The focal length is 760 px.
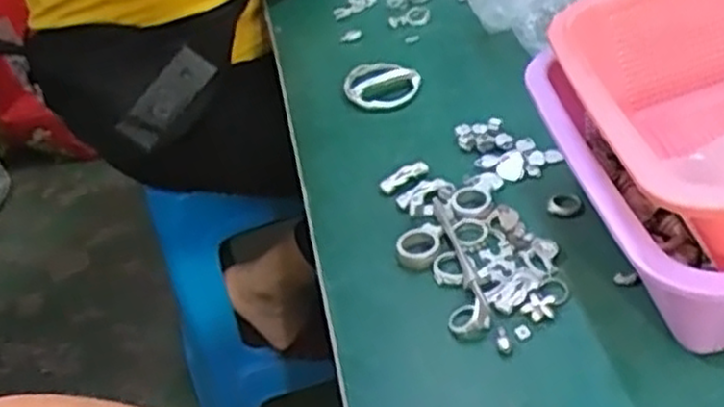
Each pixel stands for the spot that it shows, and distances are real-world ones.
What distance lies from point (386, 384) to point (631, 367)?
0.122 meters

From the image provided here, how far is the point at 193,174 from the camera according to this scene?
0.931m

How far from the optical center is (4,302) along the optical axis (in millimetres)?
1656

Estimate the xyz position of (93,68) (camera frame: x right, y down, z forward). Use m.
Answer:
(-0.274, -0.138, 0.802)

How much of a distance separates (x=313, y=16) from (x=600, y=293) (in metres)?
0.435

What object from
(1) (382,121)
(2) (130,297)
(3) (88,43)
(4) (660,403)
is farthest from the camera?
(2) (130,297)

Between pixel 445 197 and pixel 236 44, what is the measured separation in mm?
484

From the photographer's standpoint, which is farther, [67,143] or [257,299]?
[67,143]

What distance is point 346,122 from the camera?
59.2cm

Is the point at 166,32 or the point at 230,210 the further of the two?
the point at 230,210

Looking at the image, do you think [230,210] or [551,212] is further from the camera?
[230,210]

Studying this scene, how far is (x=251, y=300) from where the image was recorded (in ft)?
3.442

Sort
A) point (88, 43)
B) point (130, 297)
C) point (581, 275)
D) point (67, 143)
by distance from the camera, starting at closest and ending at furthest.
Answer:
point (581, 275), point (88, 43), point (130, 297), point (67, 143)

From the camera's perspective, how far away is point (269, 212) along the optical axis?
3.262ft

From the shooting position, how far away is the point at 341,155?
560 millimetres

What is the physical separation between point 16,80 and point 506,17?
1.366m

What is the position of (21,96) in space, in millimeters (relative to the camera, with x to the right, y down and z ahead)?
(-732, -231, 1701)

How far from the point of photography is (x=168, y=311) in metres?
1.611

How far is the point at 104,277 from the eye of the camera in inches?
65.76

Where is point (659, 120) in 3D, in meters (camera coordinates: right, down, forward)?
(0.182, -0.051, 0.453)

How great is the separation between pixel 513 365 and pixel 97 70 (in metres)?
0.586

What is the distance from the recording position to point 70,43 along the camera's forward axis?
2.657 ft

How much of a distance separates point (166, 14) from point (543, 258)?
0.580 metres
